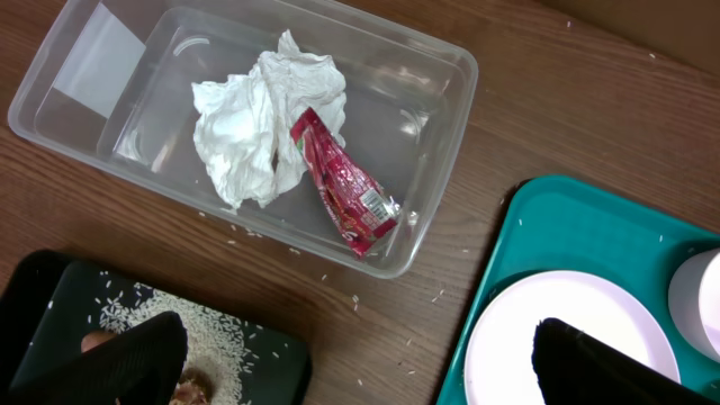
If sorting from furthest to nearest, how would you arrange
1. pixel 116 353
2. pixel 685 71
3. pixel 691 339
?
pixel 685 71
pixel 691 339
pixel 116 353

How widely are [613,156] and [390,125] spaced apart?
235 millimetres

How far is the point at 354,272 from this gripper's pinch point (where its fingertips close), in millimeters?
263

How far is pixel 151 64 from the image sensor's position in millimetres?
378

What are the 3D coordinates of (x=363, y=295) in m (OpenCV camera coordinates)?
(0.002, 0.088, 0.352)

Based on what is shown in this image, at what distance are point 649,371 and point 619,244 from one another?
356mm

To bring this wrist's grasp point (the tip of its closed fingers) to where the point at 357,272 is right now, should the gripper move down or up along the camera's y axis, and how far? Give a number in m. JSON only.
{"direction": "down", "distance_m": 0.033}

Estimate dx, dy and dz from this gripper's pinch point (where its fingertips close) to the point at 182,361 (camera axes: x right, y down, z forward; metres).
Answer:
(-0.047, 0.008, 0.001)

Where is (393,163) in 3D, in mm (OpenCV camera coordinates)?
(32, -41, 371)

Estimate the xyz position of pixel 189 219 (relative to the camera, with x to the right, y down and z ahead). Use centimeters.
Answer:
(-17.2, 1.6, 36.3)

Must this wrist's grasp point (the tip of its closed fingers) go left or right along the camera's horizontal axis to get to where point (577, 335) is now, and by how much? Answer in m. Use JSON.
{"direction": "right", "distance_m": 0.049}

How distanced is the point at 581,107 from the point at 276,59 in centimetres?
32.1

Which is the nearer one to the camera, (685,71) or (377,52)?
(377,52)

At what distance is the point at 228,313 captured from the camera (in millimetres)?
348

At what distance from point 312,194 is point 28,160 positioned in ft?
0.972

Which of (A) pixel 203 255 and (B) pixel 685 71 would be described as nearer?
(A) pixel 203 255

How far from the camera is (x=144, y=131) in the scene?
0.374 meters

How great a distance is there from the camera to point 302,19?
32.0cm

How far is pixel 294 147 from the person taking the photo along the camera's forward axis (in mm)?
344

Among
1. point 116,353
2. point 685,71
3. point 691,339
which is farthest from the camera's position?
point 685,71

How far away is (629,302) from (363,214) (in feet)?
0.847

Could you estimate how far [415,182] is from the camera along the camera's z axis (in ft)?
1.206

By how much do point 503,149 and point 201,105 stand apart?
310 millimetres

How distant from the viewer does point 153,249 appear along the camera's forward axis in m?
0.358

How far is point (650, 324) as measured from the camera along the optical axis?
1.081 feet

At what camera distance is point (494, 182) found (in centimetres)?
37.2

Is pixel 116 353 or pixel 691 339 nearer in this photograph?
pixel 116 353
